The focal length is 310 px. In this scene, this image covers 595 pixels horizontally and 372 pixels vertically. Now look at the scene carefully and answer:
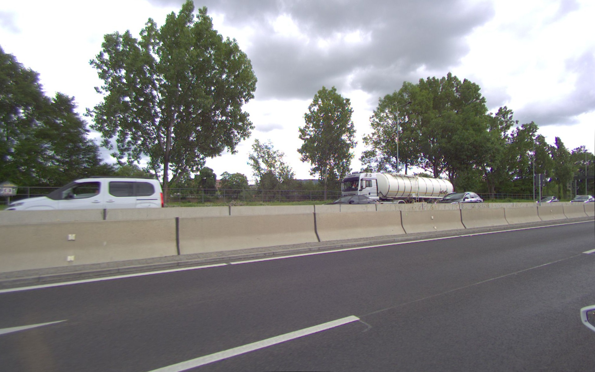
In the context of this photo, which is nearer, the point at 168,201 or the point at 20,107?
the point at 168,201

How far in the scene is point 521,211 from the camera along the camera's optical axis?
1508cm

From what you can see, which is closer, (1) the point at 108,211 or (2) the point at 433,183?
(1) the point at 108,211

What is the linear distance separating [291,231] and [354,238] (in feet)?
6.36

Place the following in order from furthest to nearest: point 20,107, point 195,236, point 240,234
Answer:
point 20,107 > point 240,234 > point 195,236

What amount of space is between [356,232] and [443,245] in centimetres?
235

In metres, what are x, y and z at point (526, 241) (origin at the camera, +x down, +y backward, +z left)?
(1.51, -9.00, -6.69)

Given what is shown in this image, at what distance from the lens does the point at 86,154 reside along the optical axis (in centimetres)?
2811

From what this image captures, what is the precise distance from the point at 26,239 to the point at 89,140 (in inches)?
1094

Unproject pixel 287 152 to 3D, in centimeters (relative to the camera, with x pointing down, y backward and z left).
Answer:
(-450, -4015, 157)

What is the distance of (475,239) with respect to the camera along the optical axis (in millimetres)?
9140

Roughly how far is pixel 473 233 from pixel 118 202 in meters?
11.9

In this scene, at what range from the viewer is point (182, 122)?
27575 millimetres

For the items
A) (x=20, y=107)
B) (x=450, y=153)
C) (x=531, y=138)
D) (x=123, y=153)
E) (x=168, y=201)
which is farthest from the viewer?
(x=531, y=138)

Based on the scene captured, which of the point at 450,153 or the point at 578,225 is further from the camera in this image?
the point at 450,153

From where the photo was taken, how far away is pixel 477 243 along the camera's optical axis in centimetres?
870

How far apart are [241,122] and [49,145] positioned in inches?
609

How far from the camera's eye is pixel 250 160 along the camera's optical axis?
3836 centimetres

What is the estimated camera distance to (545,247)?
8.22 metres

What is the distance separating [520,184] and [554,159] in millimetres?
8541

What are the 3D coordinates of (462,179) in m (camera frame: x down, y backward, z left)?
(-1.58, -57.34, -30.50)

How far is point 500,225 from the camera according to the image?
495 inches

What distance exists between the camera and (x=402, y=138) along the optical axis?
40.1m
